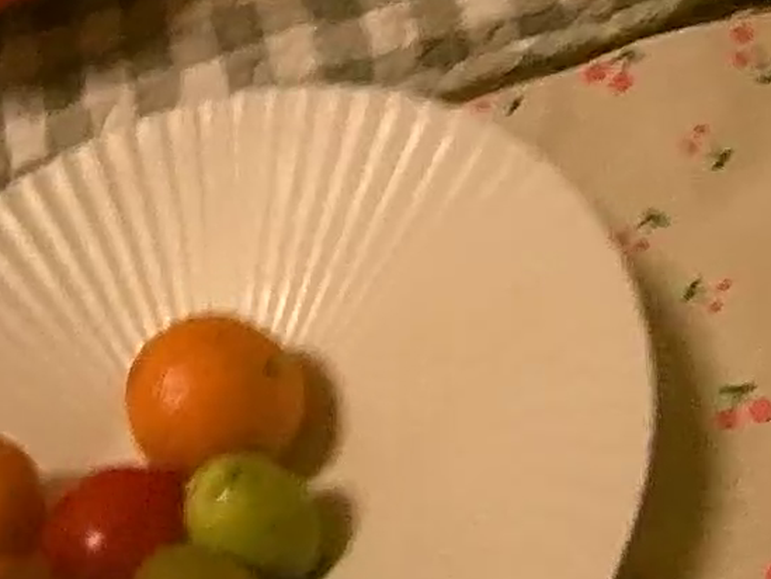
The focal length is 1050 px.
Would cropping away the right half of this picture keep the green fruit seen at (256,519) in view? yes
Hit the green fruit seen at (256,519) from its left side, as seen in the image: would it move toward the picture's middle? yes
